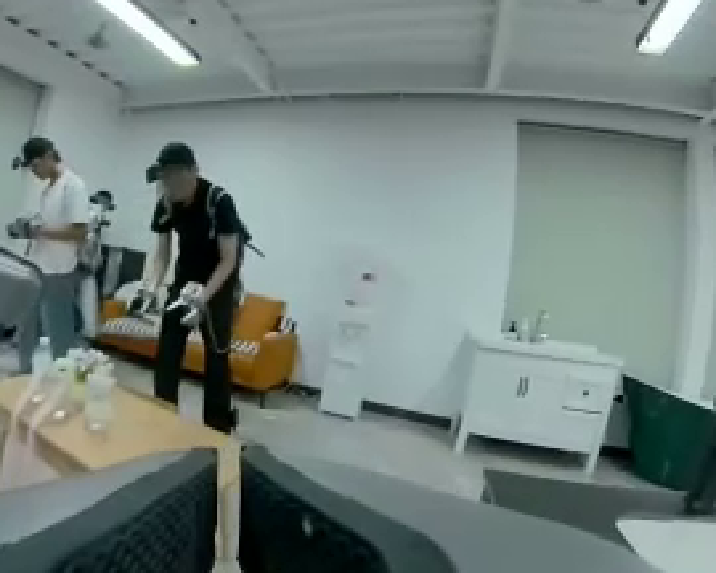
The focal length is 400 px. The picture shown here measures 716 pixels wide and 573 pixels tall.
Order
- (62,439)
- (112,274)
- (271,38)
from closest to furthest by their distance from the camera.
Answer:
(62,439), (271,38), (112,274)

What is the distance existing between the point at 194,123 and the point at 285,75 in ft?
3.481

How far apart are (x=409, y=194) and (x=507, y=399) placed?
164.0cm

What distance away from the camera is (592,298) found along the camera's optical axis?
3.081 meters

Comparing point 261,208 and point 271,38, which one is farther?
point 261,208

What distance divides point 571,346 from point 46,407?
3138mm

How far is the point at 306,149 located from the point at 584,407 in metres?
2.843

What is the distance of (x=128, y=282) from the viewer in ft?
11.171

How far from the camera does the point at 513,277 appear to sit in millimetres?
3160

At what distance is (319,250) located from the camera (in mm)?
3350

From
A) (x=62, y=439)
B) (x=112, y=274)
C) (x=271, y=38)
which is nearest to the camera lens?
(x=62, y=439)

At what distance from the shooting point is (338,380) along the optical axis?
3.033m

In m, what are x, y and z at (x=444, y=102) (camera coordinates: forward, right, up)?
(3.207, 0.757, 1.465)

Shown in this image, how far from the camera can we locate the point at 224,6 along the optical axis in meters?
2.309

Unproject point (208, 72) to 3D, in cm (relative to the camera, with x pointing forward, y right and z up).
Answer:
(332.5, -131.5, 204.9)

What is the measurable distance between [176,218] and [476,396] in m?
2.164

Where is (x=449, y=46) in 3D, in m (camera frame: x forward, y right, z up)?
(2.776, 0.756, 1.714)

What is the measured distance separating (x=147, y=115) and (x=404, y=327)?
336.7cm

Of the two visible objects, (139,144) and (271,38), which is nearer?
(271,38)

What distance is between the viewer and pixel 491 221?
3.138 m

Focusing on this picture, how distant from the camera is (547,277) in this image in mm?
3125

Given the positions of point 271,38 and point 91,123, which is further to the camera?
point 91,123

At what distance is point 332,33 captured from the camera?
2684mm
